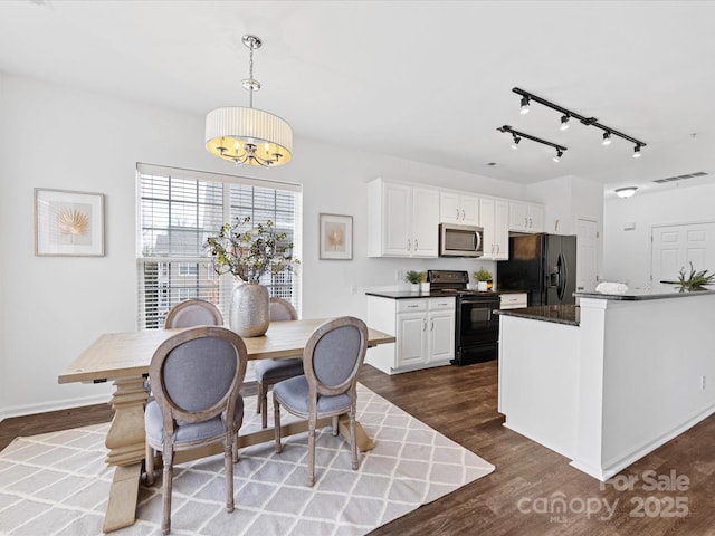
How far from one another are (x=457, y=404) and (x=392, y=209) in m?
2.37

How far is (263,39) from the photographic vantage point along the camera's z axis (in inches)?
84.1

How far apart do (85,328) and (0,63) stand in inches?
85.8

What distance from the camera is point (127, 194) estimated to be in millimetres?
3049

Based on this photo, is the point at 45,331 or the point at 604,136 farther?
the point at 604,136

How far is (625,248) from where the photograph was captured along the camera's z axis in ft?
22.1

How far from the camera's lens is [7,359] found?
2695mm

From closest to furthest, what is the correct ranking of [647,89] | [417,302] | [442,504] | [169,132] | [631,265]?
[442,504]
[647,89]
[169,132]
[417,302]
[631,265]

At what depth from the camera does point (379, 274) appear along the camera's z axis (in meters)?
4.43

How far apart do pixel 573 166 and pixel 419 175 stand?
7.45ft

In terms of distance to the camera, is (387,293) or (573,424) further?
(387,293)

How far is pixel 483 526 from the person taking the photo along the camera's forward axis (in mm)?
1604

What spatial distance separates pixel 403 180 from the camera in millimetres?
4535

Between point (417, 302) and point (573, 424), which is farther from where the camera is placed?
point (417, 302)

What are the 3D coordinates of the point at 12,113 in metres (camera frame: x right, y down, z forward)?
(-2.84, -1.28, 2.67)

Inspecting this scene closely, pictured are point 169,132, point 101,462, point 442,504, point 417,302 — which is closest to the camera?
point 442,504

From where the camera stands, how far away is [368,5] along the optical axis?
72.7 inches

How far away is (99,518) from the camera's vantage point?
1627 mm

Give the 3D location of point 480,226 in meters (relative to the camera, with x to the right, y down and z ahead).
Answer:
(1.84, -0.62, 4.82)

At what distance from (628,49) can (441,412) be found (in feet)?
9.96

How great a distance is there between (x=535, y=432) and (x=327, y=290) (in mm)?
2536

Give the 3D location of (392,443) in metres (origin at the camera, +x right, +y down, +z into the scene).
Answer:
(0.25, 1.27, 2.34)

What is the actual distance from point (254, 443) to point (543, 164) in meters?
4.98
